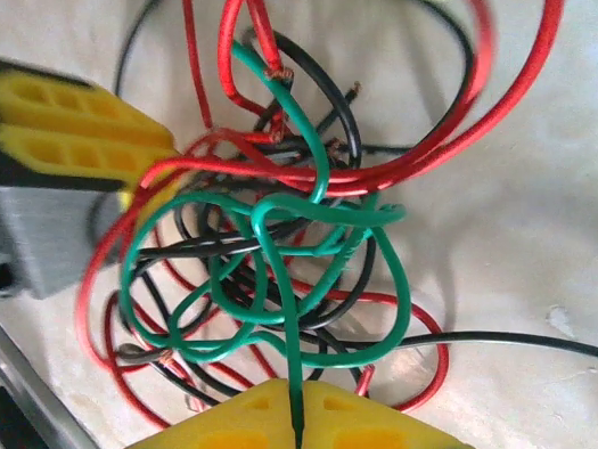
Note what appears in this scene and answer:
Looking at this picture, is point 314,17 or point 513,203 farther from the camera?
point 314,17

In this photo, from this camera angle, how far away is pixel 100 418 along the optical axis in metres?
0.239

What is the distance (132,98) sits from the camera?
0.685 ft

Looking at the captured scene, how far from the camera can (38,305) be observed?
26.1cm

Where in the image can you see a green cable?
(285, 300)

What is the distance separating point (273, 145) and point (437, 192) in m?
0.054

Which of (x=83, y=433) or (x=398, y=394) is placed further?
(x=83, y=433)

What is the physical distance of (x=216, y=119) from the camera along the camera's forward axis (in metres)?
0.185

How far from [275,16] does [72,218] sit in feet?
0.334

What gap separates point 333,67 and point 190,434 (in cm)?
12.8

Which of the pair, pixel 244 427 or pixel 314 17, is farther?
pixel 314 17

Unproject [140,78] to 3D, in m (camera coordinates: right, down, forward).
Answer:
(-0.073, -0.067, 0.205)

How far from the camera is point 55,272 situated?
0.482 feet

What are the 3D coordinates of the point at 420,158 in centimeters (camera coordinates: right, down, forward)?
(2.9, -1.6, 10.8)

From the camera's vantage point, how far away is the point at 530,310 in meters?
0.132

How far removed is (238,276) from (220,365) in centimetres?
4.9

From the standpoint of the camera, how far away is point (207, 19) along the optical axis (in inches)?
7.23

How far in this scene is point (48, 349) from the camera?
10.19 inches
